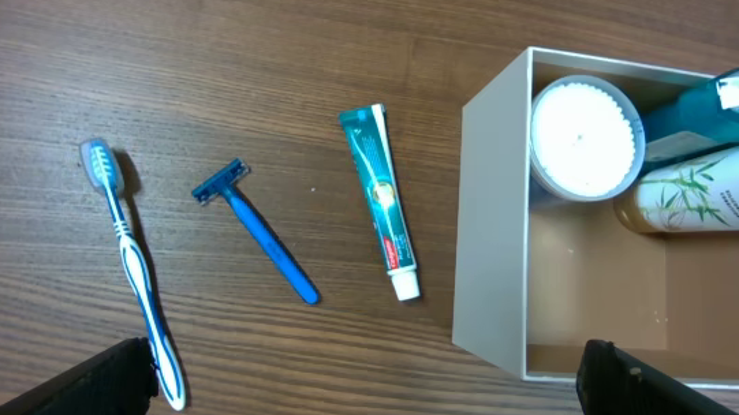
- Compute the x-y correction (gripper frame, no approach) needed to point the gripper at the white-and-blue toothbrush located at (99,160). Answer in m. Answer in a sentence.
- To center the white-and-blue toothbrush located at (99,160) on the tool axis, the gripper moves 0.172 m to the left and 0.027 m down.
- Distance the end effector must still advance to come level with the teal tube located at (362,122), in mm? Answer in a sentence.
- In the pointing direction, the distance still to close between the jaws and the teal tube located at (362,122) is 252 mm.
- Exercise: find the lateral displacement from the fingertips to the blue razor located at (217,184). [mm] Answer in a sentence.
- The left/right gap between the gripper fingers and the blue razor located at (217,184) measures 103 mm to the left.
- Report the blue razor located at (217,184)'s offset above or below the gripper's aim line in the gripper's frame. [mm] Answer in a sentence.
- For the arm to point straight at the blue razor located at (217,184), its up/down shift in the gripper's frame is 49 mm down.
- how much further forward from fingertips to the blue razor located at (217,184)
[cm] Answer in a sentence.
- The forward distance from the fingertips along the approach axis to the blue razor located at (217,184) is 20.8 cm.
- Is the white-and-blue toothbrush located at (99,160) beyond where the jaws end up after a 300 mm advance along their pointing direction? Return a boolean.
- False
